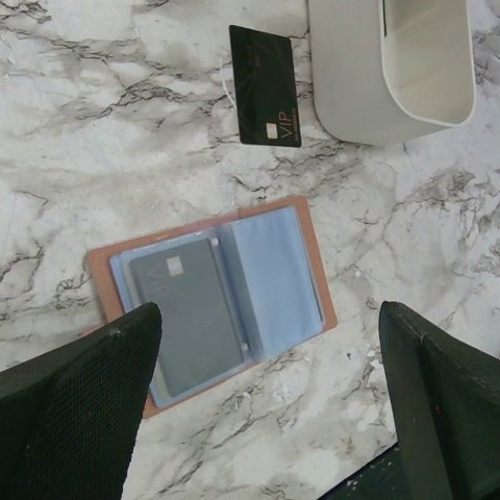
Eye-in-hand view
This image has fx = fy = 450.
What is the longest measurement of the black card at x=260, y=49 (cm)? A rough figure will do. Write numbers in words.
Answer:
eight centimetres
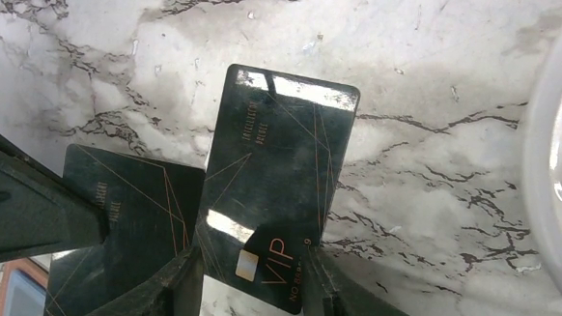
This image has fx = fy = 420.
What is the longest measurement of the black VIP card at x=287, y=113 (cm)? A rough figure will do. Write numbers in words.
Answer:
eight centimetres
